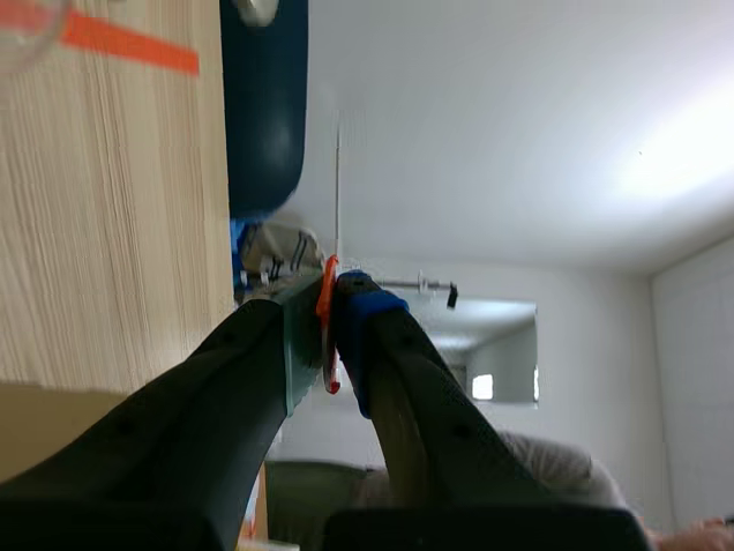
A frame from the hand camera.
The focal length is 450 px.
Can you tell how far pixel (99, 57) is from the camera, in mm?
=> About 281 millimeters
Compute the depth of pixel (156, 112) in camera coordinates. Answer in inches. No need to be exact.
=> About 14 inches
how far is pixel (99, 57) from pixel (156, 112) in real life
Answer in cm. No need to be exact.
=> About 7 centimeters
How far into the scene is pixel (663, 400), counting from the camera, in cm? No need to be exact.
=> About 245 centimeters
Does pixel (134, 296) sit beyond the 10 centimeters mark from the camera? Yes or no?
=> Yes
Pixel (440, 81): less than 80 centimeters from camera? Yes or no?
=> No
